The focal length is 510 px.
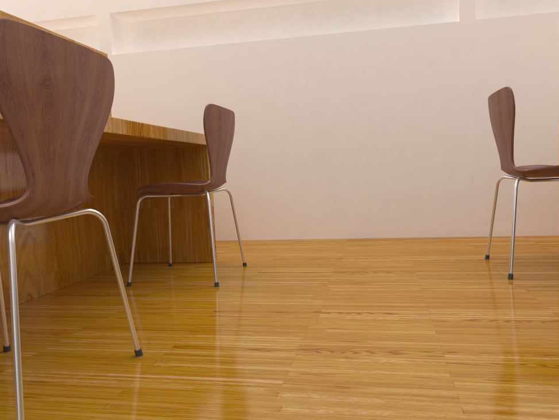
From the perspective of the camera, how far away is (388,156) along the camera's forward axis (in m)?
2.98

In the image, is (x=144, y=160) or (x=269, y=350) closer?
(x=269, y=350)

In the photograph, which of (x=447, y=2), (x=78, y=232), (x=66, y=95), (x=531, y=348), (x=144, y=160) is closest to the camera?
(x=66, y=95)

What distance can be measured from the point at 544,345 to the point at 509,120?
95 cm

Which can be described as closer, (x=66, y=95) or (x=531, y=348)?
(x=66, y=95)

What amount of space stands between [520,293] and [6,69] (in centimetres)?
154

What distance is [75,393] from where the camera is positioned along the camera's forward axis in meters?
1.01

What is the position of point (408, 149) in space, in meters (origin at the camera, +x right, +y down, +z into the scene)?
(0.74, -0.35, 2.95)

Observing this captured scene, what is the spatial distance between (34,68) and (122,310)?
37.2 inches

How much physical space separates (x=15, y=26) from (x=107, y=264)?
1.66 metres

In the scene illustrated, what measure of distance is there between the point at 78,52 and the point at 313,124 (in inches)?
85.0

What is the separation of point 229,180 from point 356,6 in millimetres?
1326

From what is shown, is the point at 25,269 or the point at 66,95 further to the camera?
the point at 25,269

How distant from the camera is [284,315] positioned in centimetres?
150

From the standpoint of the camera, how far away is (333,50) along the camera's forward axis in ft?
9.80

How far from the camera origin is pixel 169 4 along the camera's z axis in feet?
10.3

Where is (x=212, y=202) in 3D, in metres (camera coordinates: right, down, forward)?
(-0.32, -0.04, 2.43)

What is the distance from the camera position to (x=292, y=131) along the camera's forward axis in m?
3.07

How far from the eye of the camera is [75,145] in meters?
1.01

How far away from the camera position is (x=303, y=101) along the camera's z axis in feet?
9.99

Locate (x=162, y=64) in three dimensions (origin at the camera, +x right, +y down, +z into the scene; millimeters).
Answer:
(-737, -911, 3196)

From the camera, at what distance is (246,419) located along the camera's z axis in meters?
0.88

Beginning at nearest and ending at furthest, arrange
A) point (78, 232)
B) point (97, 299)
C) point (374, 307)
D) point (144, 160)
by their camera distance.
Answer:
point (374, 307) → point (97, 299) → point (78, 232) → point (144, 160)
